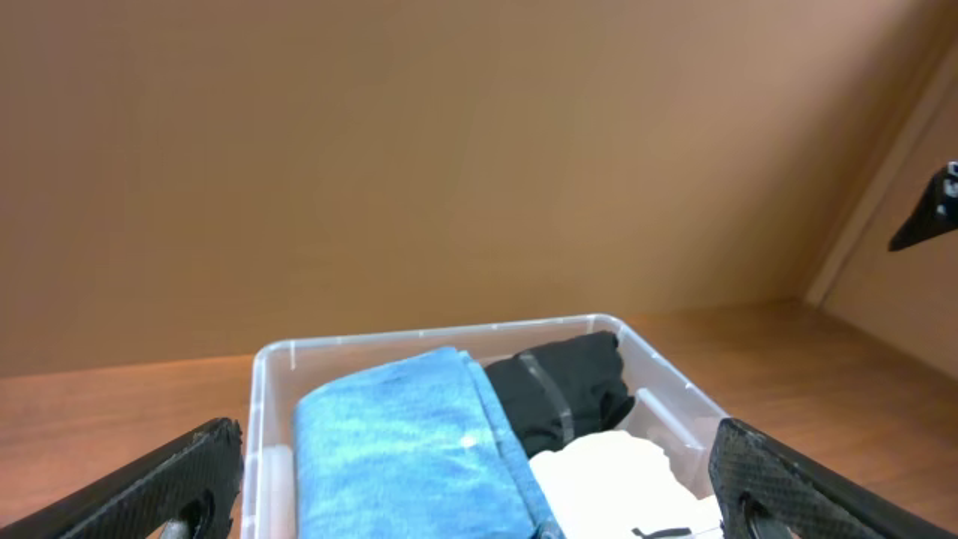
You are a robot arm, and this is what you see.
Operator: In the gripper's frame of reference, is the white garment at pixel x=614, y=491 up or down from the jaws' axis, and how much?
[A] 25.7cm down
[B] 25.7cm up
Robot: A
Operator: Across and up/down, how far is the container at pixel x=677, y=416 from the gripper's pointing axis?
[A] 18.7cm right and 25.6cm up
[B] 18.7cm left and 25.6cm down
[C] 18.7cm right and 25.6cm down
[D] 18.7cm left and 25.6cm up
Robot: C
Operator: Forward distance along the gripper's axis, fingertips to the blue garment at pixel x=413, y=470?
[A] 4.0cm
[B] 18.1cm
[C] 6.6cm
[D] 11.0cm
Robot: B
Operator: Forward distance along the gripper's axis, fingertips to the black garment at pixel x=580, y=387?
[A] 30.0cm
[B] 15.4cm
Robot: A
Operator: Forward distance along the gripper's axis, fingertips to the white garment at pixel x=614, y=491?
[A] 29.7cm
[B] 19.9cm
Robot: B
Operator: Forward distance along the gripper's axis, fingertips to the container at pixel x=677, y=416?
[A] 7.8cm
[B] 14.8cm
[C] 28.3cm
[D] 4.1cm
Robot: C
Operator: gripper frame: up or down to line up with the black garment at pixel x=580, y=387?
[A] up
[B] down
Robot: B
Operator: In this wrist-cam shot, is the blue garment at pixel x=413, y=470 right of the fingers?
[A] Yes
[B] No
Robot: B
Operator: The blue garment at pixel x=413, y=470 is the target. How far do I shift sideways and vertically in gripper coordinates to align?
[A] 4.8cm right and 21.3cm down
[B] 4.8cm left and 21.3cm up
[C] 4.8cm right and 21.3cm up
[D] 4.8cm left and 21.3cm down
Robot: D
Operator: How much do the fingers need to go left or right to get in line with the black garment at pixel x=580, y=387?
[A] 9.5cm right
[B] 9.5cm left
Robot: A
